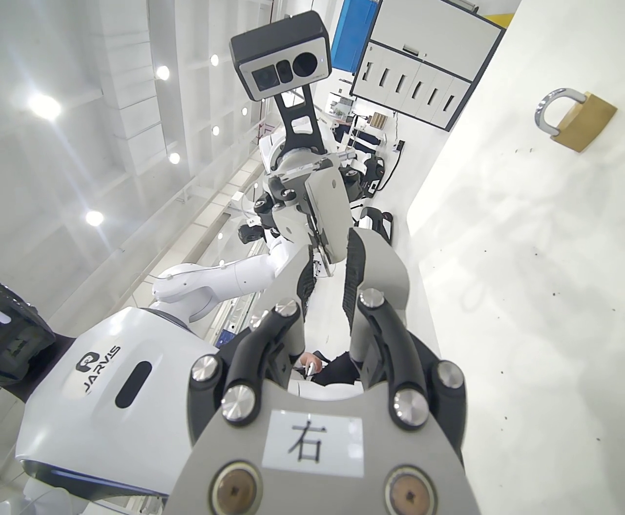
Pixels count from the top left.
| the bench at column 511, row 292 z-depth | 23.6 centimetres |
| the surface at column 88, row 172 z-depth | 266.6 centimetres |
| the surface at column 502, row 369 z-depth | 22.1 centimetres |
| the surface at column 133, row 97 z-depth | 285.2 centimetres |
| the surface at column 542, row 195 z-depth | 22.9 centimetres |
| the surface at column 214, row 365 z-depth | 6.9 centimetres |
